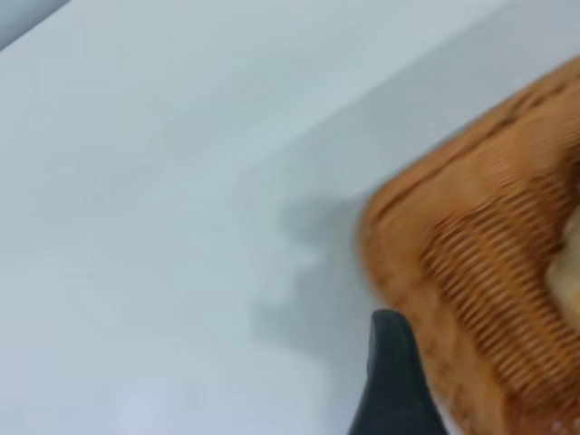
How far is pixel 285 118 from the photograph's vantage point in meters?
0.384

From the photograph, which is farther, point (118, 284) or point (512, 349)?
point (118, 284)

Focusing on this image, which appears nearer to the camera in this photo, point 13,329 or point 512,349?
point 512,349

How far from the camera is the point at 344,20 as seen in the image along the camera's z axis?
1.252 feet

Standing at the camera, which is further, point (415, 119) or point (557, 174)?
point (415, 119)

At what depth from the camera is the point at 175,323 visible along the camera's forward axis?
38.7 cm

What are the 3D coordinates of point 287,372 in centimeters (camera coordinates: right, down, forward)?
(-0.6, 10.1, 37.6)

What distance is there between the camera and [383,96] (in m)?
0.377

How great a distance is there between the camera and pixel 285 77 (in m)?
0.386

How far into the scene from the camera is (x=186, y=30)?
396mm

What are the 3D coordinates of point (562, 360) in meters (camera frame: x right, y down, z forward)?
(0.163, 0.084, 0.344)

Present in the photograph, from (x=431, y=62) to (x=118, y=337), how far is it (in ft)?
0.938

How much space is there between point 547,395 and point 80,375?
0.310 meters

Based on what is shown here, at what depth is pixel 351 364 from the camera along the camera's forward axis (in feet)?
1.220

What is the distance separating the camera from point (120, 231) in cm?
39.5

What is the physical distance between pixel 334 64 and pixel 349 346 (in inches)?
7.56

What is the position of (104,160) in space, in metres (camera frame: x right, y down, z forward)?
(-0.137, -0.045, 0.400)

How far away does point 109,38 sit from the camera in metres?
0.404

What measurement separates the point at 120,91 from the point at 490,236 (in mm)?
274

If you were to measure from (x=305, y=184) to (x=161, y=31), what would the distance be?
5.98 inches

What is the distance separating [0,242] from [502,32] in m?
0.377
